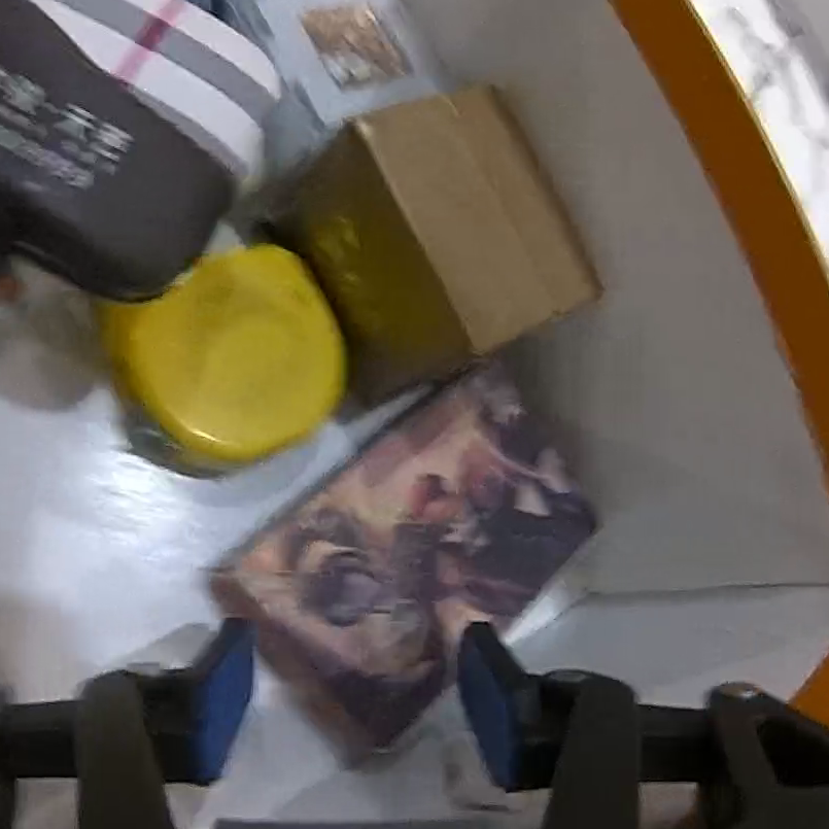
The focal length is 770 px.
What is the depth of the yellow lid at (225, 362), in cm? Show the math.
Real size ≈ 5.1 cm
Opposite edges: (139, 404), (331, 311)
Size in the image = √((331 − 139)² + (404 − 311)²) = 213 px
Distance = focal length × real size ÷ size in the image = 770 × 5.1 ÷ 213 = 18.4 cm
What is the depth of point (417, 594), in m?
0.181
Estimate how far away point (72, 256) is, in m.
0.107
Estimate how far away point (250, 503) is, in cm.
19.3
